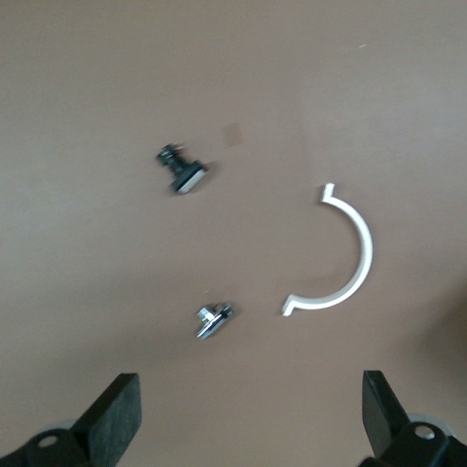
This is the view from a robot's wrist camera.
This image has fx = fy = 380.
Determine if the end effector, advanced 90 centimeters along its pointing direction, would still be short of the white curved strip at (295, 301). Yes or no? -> No
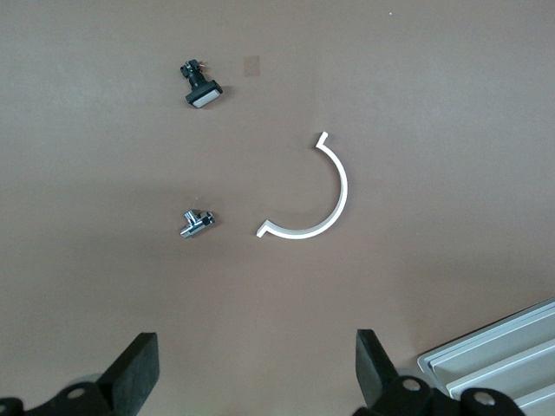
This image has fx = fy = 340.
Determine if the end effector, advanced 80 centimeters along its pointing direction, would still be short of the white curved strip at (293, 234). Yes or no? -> No
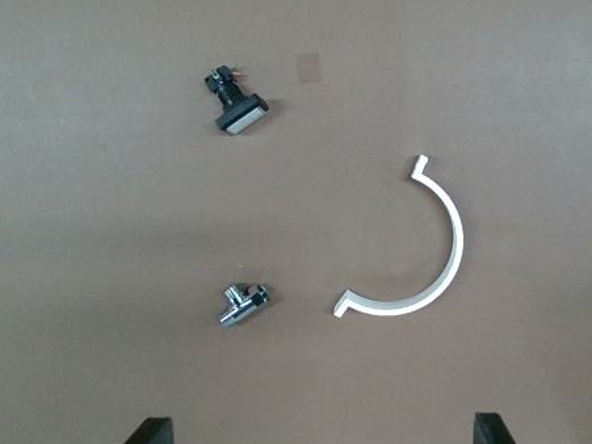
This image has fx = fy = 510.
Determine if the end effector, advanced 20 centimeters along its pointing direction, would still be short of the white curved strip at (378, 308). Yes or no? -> Yes
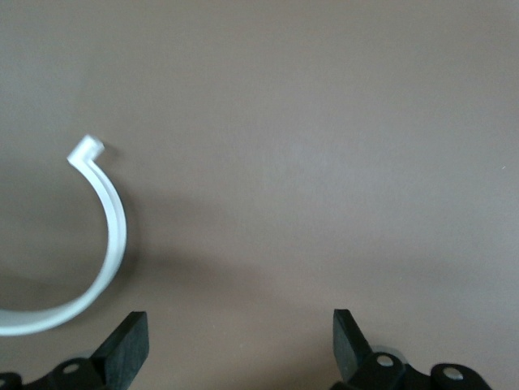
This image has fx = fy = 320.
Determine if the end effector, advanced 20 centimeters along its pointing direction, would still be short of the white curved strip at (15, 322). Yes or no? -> No
